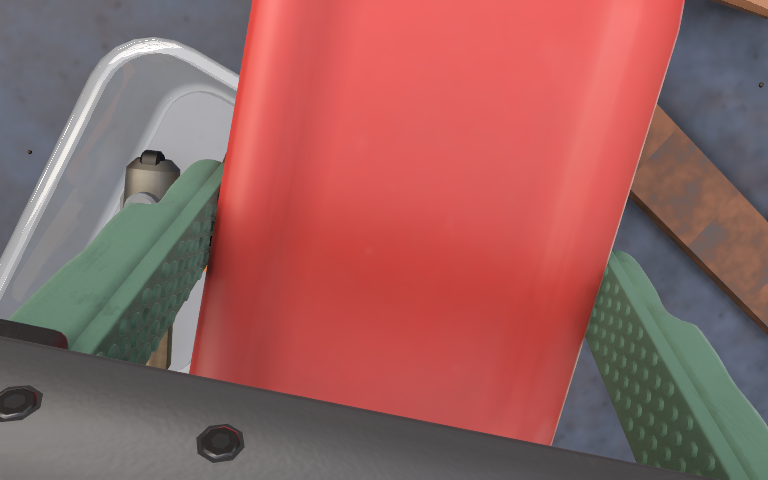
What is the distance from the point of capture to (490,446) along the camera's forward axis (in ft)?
0.213

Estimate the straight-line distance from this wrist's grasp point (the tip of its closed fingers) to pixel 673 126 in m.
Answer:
0.180

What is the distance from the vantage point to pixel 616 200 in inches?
5.43

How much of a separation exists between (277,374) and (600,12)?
0.118m

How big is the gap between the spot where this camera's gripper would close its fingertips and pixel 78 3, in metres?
0.195

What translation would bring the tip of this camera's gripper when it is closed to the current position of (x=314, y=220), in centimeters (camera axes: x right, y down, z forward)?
(-2.4, -0.4, -1.8)

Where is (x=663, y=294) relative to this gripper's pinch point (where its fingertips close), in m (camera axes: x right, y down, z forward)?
(0.140, 0.029, 0.144)

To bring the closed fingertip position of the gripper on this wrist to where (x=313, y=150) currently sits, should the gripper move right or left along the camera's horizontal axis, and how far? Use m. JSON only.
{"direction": "left", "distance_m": 0.024}

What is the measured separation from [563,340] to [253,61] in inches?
3.99

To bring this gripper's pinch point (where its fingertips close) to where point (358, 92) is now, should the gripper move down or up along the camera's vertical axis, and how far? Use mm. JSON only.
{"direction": "up", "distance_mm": 34}

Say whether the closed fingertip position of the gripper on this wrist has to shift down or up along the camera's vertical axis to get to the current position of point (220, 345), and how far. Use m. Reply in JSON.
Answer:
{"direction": "down", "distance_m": 0.026}

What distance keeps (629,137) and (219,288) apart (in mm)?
104

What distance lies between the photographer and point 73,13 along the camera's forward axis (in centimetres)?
24.3

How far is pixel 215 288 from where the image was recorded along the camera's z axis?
132 millimetres

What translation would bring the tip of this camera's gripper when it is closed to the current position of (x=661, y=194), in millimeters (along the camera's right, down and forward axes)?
(127, -22, 120)

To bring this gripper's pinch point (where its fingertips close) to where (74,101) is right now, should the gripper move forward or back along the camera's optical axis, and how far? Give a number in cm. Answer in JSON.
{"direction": "forward", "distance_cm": 9.7}

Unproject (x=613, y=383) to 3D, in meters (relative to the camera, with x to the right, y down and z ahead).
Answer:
(0.053, 0.033, 0.128)

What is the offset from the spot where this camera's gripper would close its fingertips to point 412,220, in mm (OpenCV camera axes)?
(-1, -4, -15)

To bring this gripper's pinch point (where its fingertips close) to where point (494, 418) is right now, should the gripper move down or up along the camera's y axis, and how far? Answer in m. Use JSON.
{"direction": "down", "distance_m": 0.049}

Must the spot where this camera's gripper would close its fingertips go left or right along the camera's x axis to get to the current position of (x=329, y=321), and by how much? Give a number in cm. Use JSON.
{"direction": "left", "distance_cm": 2.1}
